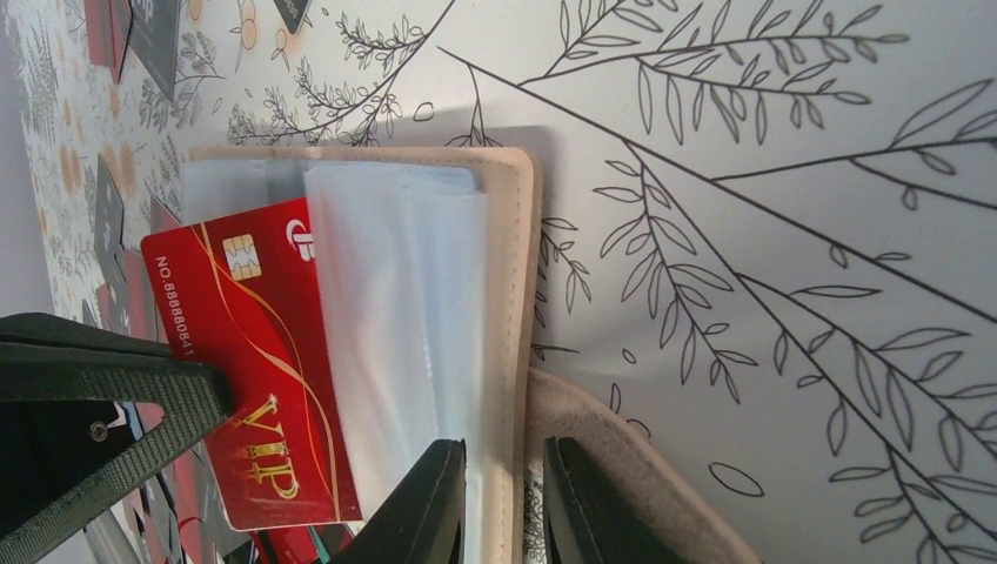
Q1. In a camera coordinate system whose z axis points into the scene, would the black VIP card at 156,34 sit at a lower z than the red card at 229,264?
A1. No.

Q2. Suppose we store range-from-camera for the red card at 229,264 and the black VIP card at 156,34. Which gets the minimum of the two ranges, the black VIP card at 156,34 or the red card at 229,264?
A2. The red card.

